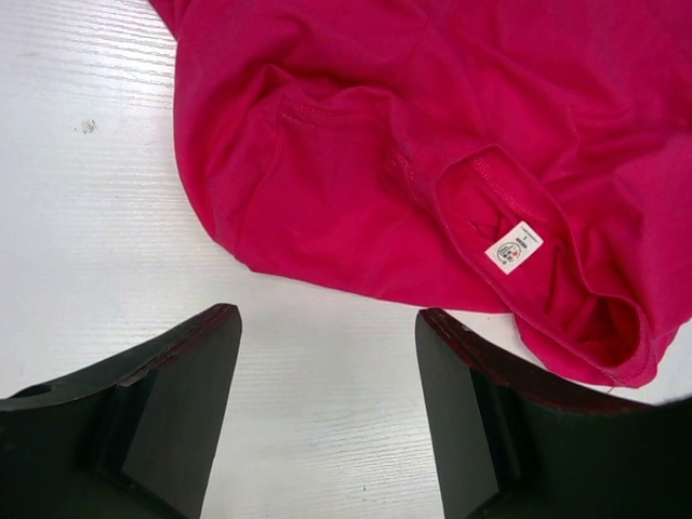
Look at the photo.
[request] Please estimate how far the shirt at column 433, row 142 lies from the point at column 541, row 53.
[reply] 0.106 metres
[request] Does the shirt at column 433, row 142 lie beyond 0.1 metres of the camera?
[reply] yes
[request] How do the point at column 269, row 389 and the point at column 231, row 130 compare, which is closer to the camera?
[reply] the point at column 231, row 130
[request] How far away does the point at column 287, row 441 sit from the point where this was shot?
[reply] 0.290 metres
